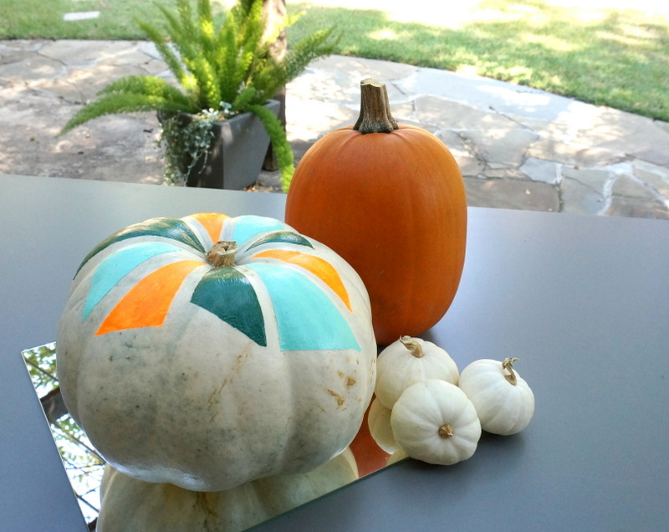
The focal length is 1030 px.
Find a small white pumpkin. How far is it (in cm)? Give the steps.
Pixel: (436, 422)
Edges: (399, 398), (475, 449)
Span in pixels = √((475 - 399)² + (449 - 398)²) = 92 px
Real span ≈ 8.6 cm
Depth = focal length · real span / span in pixels = 1030 · 8.6 / 92 = 96.3 cm
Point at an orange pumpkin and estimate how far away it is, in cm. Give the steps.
Pixel: (385, 212)
Edges: (360, 84), (428, 328)
Span in pixels = √((428 - 360)² + (328 - 84)²) = 253 px
Real span ≈ 27.4 cm
Depth = focal length · real span / span in pixels = 1030 · 27.4 / 253 = 111.5 cm
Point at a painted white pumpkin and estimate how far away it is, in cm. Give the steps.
Pixel: (217, 351)
Edges: (56, 344), (375, 359)
Span in pixels = √((375 - 56)² + (359 - 344)²) = 319 px
Real span ≈ 27.4 cm
Depth = focal length · real span / span in pixels = 1030 · 27.4 / 319 = 88.5 cm
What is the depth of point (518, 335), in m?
1.189
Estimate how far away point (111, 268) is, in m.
0.918
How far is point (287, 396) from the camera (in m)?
0.879
